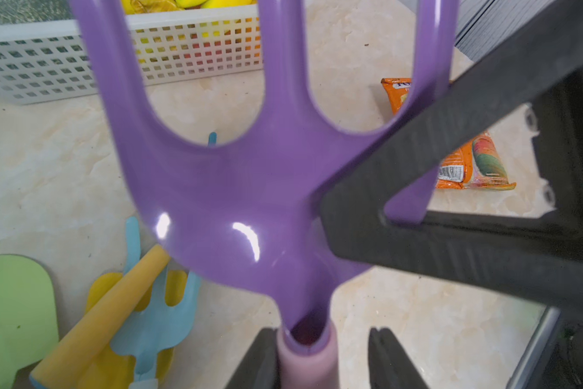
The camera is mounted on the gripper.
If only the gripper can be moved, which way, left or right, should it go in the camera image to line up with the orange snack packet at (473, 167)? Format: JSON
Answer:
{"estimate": "right"}
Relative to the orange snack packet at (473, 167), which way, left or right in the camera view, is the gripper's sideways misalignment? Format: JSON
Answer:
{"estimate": "left"}
